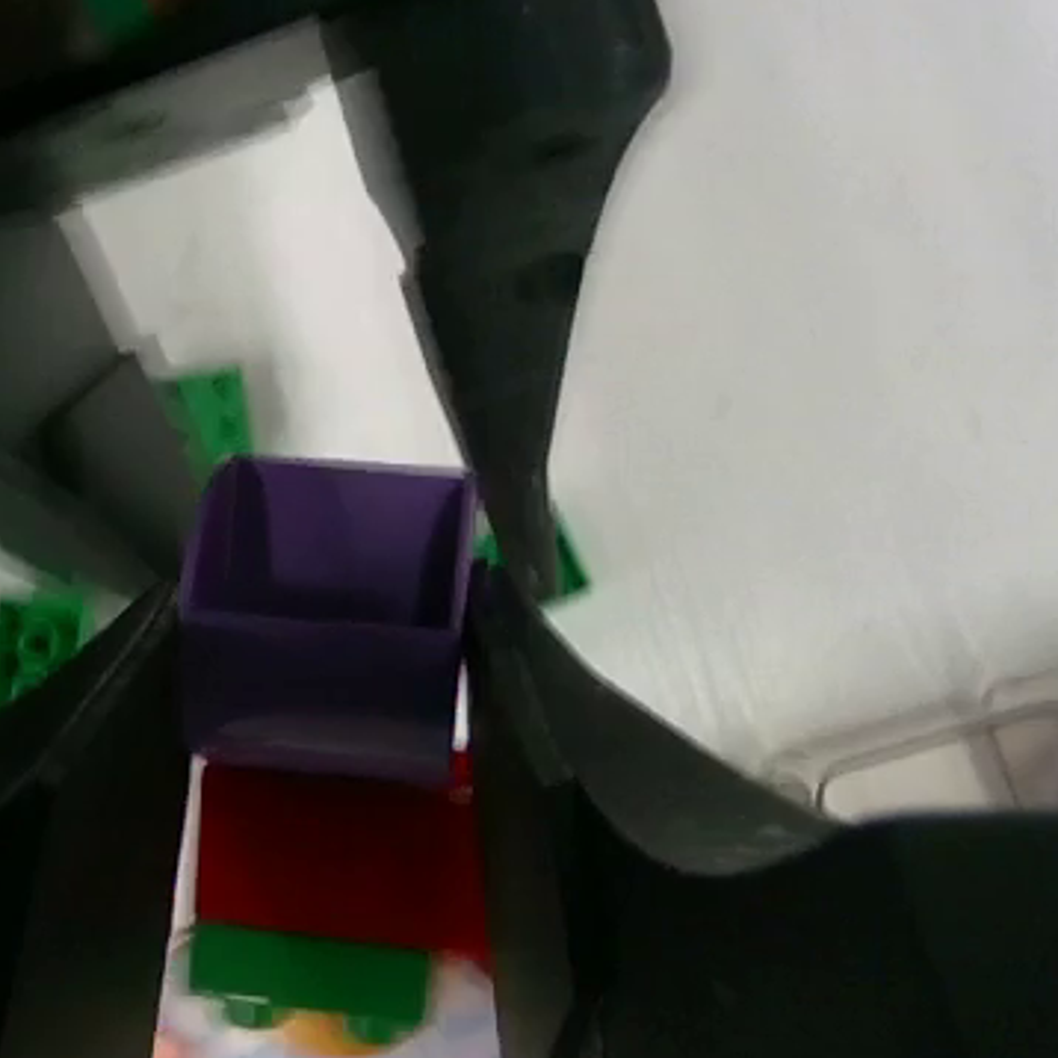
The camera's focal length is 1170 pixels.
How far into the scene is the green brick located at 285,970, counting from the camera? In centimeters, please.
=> 14.7 cm
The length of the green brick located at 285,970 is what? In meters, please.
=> 0.030 m
